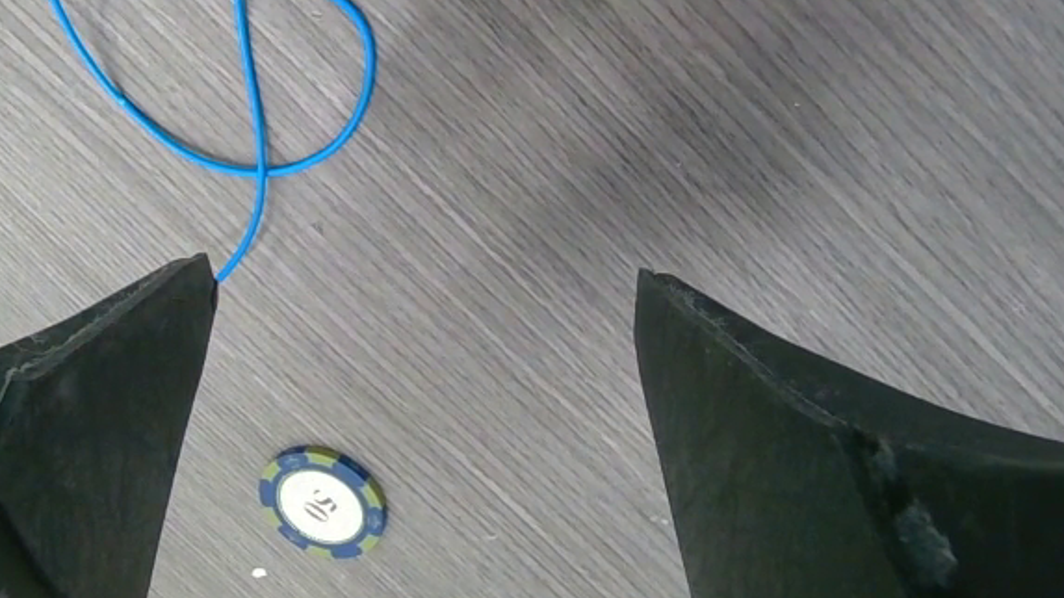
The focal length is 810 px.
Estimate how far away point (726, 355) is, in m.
0.104
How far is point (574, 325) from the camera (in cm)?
19.8
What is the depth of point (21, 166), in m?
0.226
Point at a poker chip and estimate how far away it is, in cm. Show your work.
Pixel: (324, 502)
Edges: (268, 467), (380, 537)
Size in the image = √((380 - 268)² + (537 - 467)²) = 132 px
Real size ≈ 3.9 cm
Distance from the camera = focal length · real size / size in the image = 810 · 3.9 / 132 = 23.9 cm
